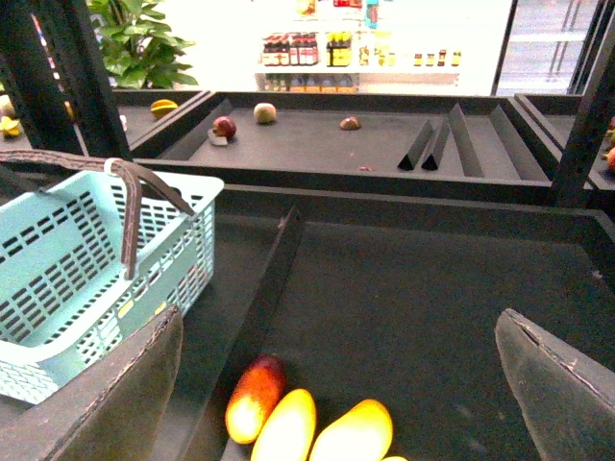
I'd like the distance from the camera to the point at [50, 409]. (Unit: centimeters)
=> 6.4 centimeters from the camera.
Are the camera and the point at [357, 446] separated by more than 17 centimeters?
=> yes
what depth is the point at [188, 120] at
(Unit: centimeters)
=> 141.2 centimeters from the camera.
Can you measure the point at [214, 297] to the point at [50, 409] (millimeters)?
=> The distance is about 623 millimeters.
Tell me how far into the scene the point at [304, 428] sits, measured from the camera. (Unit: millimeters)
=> Approximately 439 millimeters.
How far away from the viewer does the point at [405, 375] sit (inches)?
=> 21.4 inches, roughly.
